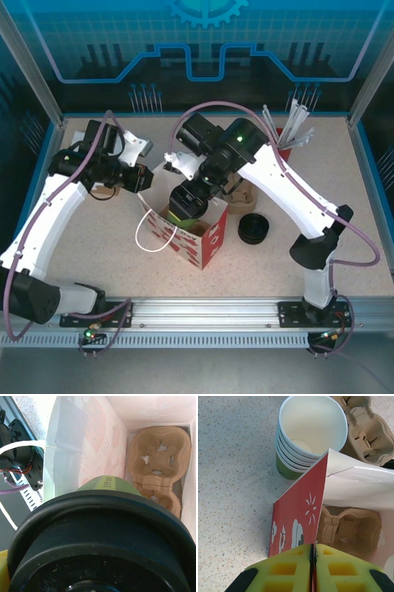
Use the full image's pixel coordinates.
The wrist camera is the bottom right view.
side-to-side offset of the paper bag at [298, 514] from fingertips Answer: My estimate is 1.1cm left.
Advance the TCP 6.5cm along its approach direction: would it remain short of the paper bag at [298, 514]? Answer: nope
